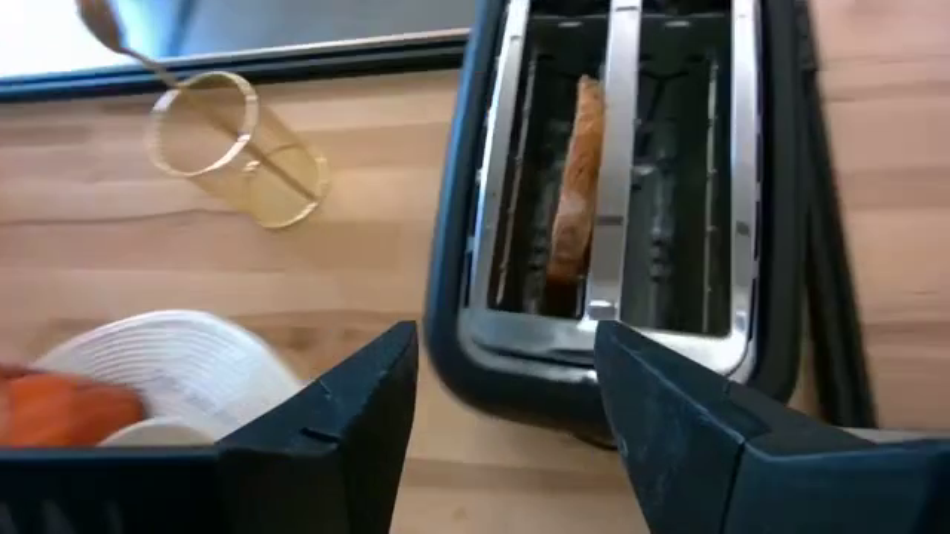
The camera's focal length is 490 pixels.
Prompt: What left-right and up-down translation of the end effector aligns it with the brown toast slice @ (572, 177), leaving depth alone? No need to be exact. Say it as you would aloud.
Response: Right: twenty-six millimetres, up: twenty-three millimetres

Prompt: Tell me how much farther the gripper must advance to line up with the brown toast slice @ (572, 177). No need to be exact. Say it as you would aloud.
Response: Eighty-seven millimetres

